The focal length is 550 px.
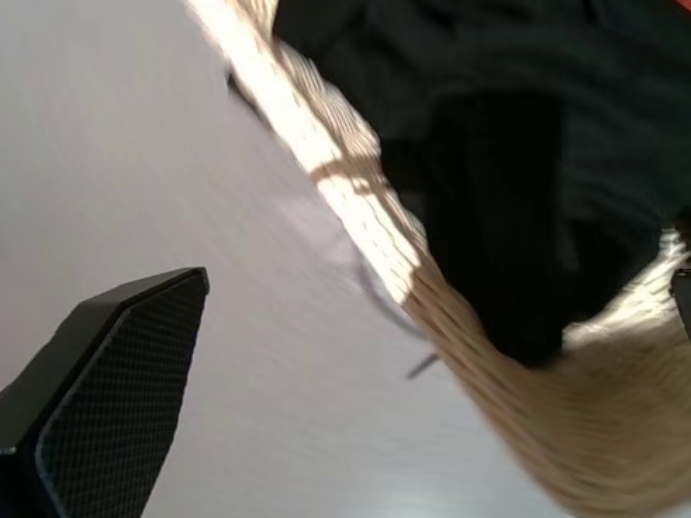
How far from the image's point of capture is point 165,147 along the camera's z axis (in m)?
0.705

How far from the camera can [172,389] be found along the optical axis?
3.90 inches

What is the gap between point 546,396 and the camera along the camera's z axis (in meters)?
0.228

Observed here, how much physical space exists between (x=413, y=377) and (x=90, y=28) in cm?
60.4

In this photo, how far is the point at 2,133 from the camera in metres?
0.769

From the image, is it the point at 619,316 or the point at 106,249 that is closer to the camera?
the point at 619,316

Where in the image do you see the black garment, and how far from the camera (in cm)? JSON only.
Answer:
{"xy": [550, 102], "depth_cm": 19.4}

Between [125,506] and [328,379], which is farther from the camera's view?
[328,379]

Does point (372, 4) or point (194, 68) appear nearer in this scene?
point (372, 4)

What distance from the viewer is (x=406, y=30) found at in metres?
0.215

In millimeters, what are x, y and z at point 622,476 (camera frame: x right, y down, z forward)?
(104, 82, 203)

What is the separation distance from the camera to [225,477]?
2.376 feet

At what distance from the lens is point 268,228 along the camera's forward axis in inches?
26.80

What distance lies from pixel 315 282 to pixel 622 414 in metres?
0.473

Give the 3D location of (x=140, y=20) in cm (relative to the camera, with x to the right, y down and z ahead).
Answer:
(-26.1, -30.3, 69.6)

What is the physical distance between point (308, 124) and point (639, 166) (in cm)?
12.8

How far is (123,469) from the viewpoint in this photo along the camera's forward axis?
0.272ft

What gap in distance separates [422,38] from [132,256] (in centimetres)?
61.0
